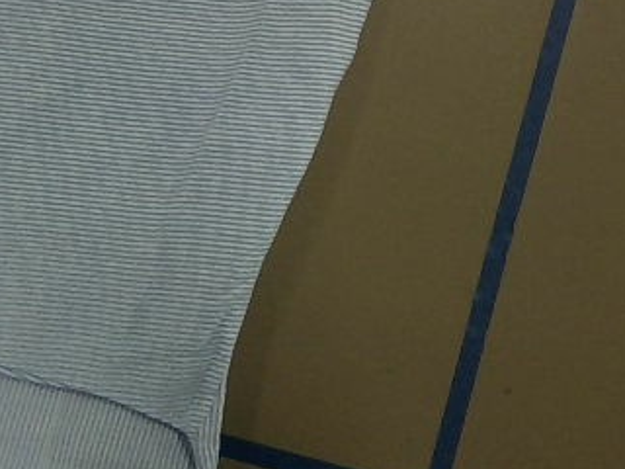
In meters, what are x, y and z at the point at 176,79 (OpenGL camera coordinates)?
(-0.062, 0.071, -0.406)

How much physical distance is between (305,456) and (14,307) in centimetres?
14.7

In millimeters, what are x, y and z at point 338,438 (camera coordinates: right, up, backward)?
(11, -92, -422)

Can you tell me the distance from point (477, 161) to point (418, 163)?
0.090 feet

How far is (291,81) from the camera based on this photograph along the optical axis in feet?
1.333

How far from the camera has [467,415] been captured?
42.9 centimetres

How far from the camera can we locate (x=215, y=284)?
40.3 cm

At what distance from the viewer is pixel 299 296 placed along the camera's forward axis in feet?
1.373

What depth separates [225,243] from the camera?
1.323 ft

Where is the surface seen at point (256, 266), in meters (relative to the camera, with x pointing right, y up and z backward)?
(-0.025, -0.014, -0.404)

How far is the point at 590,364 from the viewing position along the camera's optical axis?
435 mm

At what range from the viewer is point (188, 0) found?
16.00 inches

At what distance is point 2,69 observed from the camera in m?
0.395

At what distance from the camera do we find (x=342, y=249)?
420mm

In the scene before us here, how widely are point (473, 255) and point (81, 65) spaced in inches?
7.90

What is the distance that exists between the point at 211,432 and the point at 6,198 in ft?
0.453

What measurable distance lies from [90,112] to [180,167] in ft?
0.159

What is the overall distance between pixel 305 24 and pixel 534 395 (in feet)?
0.654
